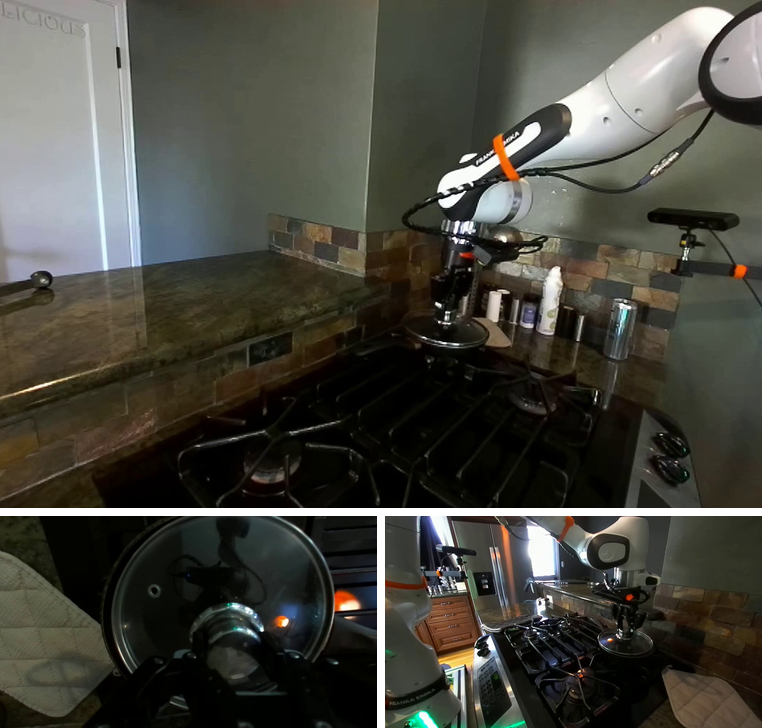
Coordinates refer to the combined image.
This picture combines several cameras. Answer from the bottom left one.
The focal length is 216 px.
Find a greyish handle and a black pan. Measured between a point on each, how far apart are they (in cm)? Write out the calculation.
Greyish handle: pixel (353, 632), depth ≈ 20.4 cm
Black pan: pixel (107, 607), depth ≈ 17.6 cm
Offset in the image plane ≈ 22.3 cm
Depth offset = 20.4 - 17.6 = 2.8 cm
Distance = √(offset in the image plane² + depth offset²) = √(22.3² + 2.8²) = 22.5 cm
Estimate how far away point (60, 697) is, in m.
0.336
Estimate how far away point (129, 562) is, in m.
0.163
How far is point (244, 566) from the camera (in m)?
0.169
